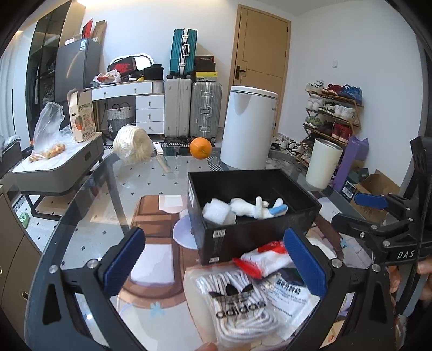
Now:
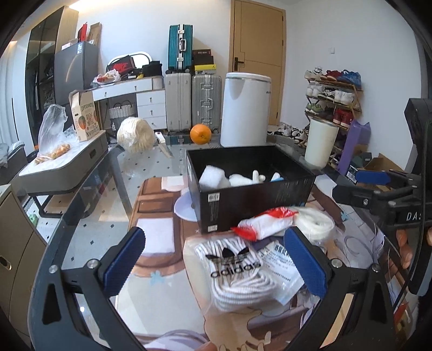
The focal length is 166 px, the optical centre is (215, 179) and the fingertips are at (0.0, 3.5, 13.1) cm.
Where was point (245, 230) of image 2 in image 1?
[249, 265]
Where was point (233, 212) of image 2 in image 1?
[237, 245]
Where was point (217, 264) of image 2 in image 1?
[222, 303]
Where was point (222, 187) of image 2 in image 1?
[227, 223]
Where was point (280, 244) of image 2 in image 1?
[283, 279]
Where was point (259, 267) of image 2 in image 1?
[264, 306]
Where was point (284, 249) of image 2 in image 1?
[287, 285]
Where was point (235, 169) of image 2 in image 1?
[238, 193]
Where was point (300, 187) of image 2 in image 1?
[305, 219]
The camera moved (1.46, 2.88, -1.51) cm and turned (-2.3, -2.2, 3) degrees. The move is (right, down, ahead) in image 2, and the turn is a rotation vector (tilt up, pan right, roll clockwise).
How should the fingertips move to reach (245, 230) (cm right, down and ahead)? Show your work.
Match in image 1: (249, 265)
Lens distortion: too large to triangulate
Depth ≈ 18.1 cm
Right of the camera ≈ 3.5 cm
Down from the camera ≈ 5.8 cm
Offset = (right, down, depth) − fingertips = (3.5, 5.8, 18.1) − (0.0, 3.5, 13.1) = (3.5, 2.3, 5.0) cm
Between the fingers? no
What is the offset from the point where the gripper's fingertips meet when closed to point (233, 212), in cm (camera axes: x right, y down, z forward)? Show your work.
Match in image 1: (237, 245)
Lens distortion: too large to triangulate
Depth ≈ 20.4 cm
Right of the camera = (x − centre x) × depth ÷ focal length = (233 − 215) × 20.4 ÷ 166 = 2.2 cm
Down from the camera = (y − centre y) × depth ÷ focal length = (212 − 179) × 20.4 ÷ 166 = 4.1 cm
Offset = (right, down, depth) − fingertips = (2.2, 4.1, 20.4) − (0.0, 3.5, 13.1) = (2.2, 0.6, 7.3) cm
Between the fingers? no
